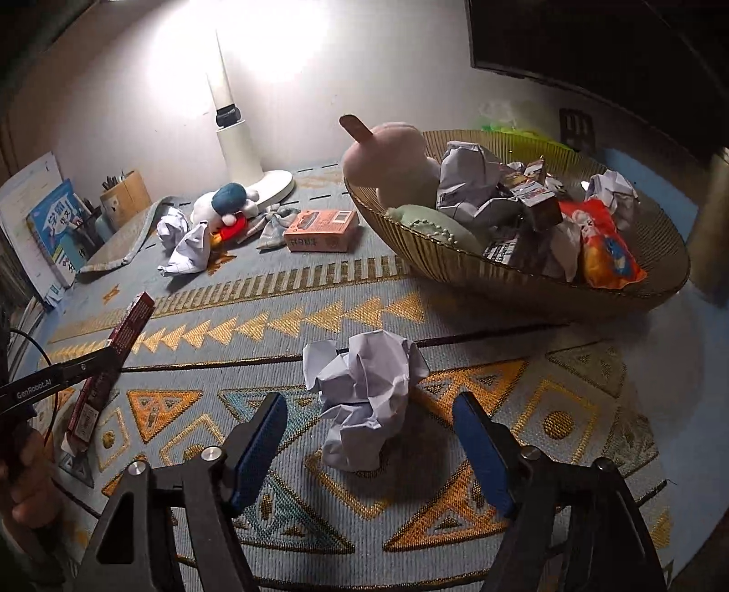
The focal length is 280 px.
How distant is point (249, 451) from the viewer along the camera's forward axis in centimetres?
7.2

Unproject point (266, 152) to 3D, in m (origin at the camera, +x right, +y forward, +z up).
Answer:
(-0.167, 0.381, 0.282)

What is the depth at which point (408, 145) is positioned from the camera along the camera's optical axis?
134 mm

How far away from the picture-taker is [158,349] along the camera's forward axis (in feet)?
0.610

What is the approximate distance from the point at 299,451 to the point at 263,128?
45.5cm

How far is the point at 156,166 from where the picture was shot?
351 millimetres

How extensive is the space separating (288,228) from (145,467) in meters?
0.218

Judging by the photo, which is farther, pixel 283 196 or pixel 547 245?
pixel 283 196

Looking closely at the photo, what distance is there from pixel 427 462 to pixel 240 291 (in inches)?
7.44

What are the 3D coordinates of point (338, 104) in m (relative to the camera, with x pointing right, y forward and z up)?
(-0.044, 0.332, 0.334)

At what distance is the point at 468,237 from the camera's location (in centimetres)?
12.5

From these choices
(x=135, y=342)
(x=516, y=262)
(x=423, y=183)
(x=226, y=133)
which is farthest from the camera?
(x=226, y=133)

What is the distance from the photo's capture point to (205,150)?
0.356 meters

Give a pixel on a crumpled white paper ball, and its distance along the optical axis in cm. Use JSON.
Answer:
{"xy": [364, 396], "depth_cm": 10.8}

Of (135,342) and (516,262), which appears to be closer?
(516,262)

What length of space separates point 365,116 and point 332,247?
0.938ft

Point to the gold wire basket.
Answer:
(478,268)

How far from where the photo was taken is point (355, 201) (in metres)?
0.143

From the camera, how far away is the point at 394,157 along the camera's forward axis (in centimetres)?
13.8
